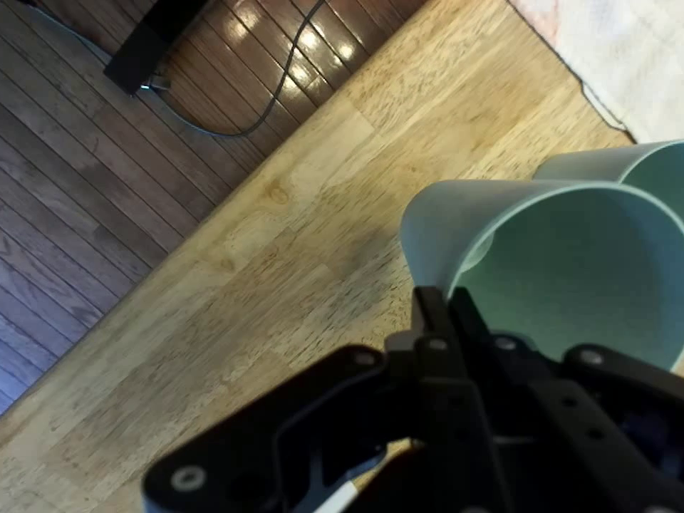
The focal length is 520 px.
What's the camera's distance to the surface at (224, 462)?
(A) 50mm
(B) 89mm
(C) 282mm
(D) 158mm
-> B
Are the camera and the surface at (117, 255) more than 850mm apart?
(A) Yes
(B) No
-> A
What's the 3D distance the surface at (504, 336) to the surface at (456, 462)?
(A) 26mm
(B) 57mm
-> B
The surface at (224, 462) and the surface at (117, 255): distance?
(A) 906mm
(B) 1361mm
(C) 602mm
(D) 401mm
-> B
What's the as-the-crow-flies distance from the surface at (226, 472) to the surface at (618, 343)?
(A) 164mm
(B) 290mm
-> A
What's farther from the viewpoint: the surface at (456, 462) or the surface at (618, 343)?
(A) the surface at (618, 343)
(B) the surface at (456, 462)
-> A
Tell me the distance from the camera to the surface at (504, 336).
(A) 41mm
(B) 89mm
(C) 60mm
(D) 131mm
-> D
